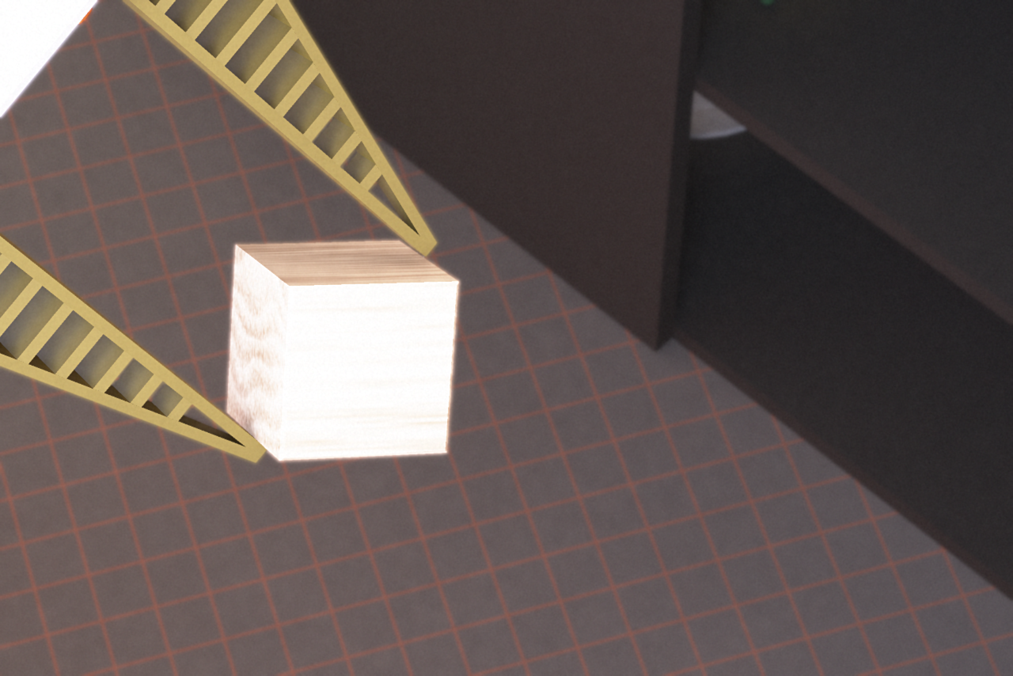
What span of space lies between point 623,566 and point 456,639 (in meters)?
0.10

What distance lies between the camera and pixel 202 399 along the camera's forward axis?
72.8cm

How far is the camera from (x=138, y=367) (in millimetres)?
729

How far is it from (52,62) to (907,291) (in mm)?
508

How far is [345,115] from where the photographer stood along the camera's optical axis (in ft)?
2.37

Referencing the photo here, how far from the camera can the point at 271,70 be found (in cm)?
72.8

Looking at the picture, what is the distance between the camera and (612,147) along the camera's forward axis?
1892 millimetres

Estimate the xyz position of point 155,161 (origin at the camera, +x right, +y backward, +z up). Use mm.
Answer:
(-198, -2072, 100)

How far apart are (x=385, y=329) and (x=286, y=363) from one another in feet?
0.07

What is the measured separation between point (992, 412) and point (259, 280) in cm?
127.4

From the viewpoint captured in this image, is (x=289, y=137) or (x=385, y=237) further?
(x=385, y=237)

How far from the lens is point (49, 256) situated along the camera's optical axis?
80.10 inches

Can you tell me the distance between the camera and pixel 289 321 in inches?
28.27

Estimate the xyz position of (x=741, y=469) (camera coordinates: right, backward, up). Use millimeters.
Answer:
(125, -1961, -70)

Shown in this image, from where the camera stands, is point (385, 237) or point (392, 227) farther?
point (385, 237)

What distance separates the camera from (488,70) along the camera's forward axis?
76.24 inches

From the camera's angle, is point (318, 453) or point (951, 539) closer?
point (318, 453)
